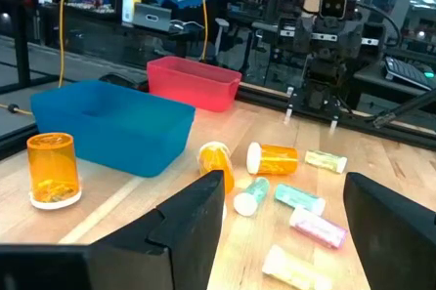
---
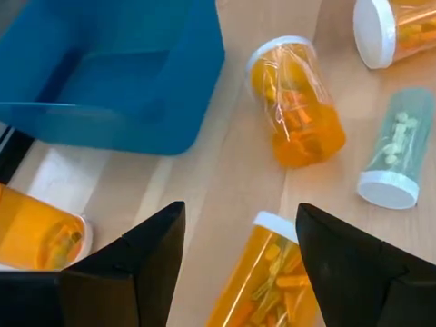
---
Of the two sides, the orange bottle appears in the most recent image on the right.
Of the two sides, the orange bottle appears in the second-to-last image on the left.
